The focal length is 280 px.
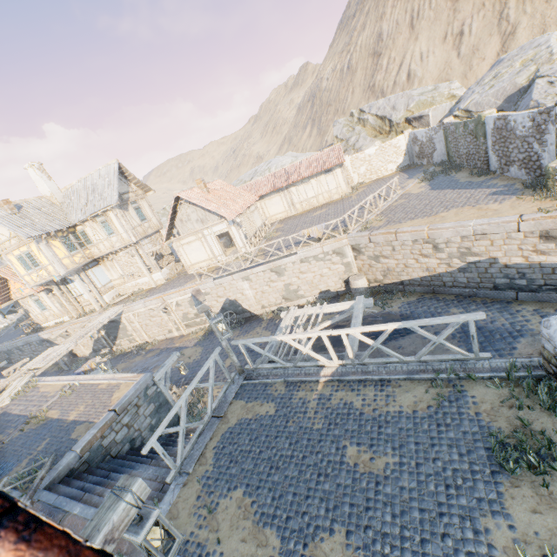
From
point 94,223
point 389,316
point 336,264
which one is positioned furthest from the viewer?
point 94,223

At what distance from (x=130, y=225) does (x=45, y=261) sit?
6.37m

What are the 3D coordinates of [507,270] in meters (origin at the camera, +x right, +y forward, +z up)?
(9.09, 11.04, 0.33)

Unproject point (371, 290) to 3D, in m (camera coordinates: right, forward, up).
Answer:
(5.32, 15.99, -0.67)

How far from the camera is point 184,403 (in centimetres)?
651

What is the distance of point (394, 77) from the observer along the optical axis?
4731 centimetres

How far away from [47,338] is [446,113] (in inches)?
1602

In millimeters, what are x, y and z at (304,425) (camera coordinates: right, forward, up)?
(551, 5980, -3149)

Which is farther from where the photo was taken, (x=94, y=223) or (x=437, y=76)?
(x=437, y=76)

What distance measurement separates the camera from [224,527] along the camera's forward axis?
4.78m

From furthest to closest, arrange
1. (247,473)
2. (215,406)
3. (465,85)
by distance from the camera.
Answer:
(465,85) > (215,406) > (247,473)

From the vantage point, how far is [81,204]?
2200 centimetres

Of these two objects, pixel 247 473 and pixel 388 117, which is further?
pixel 388 117

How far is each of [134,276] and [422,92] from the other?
3307 centimetres

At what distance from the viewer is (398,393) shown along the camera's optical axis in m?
5.77

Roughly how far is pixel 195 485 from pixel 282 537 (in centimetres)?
225

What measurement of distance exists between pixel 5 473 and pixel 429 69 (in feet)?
198

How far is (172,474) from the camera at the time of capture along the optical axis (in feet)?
19.4

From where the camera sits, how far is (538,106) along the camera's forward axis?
1395 cm

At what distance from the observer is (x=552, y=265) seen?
10.0m

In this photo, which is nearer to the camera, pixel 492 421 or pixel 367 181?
pixel 492 421

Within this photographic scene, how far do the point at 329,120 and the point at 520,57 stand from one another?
152ft

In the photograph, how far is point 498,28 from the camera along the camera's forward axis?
36.6m
